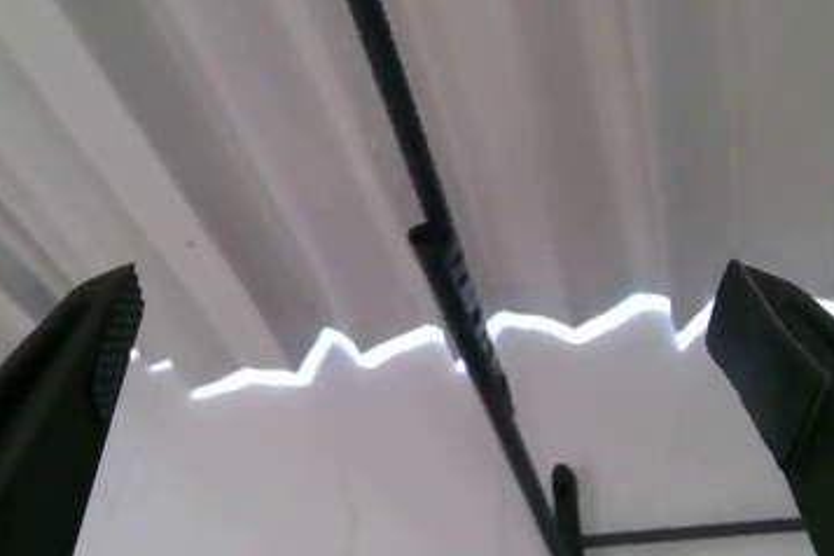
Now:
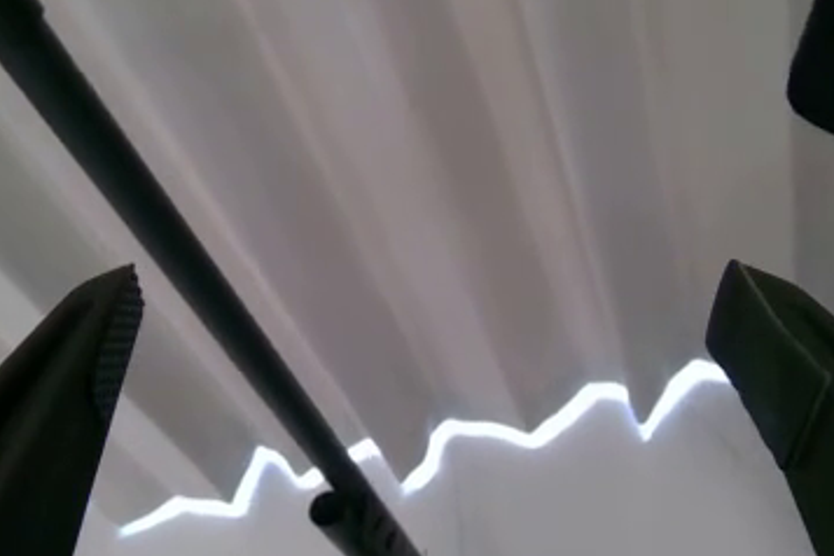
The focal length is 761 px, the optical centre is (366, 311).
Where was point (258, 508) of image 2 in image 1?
[321, 382]
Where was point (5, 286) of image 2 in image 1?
[142, 147]
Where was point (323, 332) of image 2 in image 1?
[402, 213]
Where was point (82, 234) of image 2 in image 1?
[207, 98]
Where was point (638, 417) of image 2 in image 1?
[677, 326]
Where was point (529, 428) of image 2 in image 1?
[575, 324]
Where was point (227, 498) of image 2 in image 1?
[294, 369]
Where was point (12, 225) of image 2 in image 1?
[150, 82]
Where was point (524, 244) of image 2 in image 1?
[592, 143]
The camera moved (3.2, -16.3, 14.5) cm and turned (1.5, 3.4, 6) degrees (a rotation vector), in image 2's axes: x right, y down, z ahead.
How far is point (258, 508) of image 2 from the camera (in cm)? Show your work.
Match in image 1: (321, 382)
Lens distortion: small
Corrected for the turn = (321, 382) rotated by (-1.5, -3.4, -6) degrees = (284, 409)
Parallax in y = 409 − 508 = -99 px
Pixels from centre = 409 − 311 = 98 px
Depth = (focal length × move down − pixels from centre × move ahead) ÷ parallax = (761 × (-16.3) − 98 × 14.5) ÷ (-99) = (-12404.3 − 1421) ÷ (-99) = -13825.3 ÷ (-99) = 139.6 cm
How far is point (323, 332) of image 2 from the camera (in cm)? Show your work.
Match in image 1: (402, 213)
Lens distortion: small
Corrected for the turn = (402, 213) rotated by (-1.5, -3.4, -6) degrees = (347, 232)
Parallax in y = 232 − 332 = -100 px
Pixels from centre = 232 − 311 = -79 px
Depth = (focal length × move down − pixels from centre × move ahead) ÷ parallax = (761 × (-16.3) − (-79) × 14.5) ÷ (-100) = (-12404.3 − (-1145.5)) ÷ (-100) = -11258.8 ÷ (-100) = 112.6 cm
